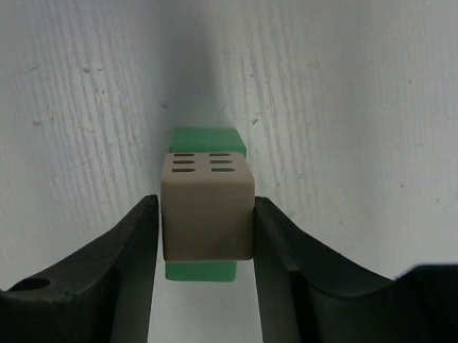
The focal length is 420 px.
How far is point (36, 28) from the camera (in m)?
0.171
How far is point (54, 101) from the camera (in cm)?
17.9
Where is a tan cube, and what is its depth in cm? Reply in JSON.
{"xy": [206, 187], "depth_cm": 13.0}
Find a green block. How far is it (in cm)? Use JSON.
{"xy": [187, 139], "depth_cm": 17.3}
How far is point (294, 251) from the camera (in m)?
0.091
